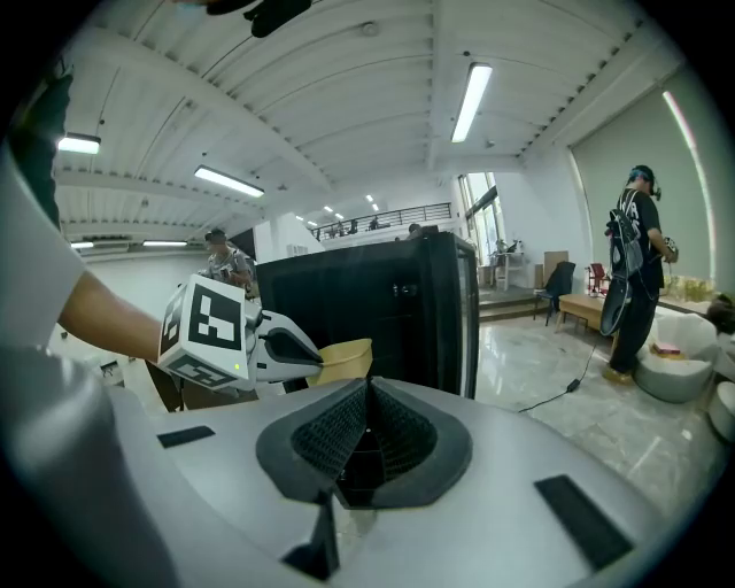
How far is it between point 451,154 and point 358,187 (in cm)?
187.9

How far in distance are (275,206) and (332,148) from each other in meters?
2.193

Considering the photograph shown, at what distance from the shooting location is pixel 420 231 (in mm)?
297

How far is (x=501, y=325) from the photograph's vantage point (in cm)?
218.8

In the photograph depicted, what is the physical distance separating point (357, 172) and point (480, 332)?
3.453 metres

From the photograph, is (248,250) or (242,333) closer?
(242,333)

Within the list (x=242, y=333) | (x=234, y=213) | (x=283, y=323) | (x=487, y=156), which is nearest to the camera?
(x=242, y=333)

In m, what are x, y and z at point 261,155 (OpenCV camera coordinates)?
(-1.609, -2.074, 1.957)

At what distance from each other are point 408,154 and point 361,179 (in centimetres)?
102.8

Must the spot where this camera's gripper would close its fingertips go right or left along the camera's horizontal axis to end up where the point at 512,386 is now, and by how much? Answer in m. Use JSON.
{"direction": "right", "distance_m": 1.162}

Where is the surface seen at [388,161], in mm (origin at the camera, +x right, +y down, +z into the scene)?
(368, -2369, 2669)

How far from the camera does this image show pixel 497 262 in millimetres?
3281

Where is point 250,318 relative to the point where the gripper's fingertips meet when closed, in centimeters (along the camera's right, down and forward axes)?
(-11.6, -2.6, 5.5)

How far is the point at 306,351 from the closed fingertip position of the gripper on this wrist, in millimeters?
154

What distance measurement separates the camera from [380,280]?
408mm

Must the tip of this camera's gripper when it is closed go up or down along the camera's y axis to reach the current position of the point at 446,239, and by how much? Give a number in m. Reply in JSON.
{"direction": "up", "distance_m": 0.144}

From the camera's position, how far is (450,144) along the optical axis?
2.170 metres

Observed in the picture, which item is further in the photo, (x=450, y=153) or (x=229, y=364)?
(x=450, y=153)

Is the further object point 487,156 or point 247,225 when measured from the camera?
point 247,225

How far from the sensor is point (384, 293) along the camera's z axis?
16.61 inches

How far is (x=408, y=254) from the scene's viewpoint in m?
0.331

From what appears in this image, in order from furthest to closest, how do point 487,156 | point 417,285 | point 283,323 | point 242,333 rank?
1. point 487,156
2. point 417,285
3. point 283,323
4. point 242,333

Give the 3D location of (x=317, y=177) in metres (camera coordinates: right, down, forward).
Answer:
(-0.889, -2.036, 2.659)

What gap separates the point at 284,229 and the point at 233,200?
1387 mm

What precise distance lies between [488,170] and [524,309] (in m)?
2.656

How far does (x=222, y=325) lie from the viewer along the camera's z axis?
123mm

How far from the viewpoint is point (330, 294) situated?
0.414 m
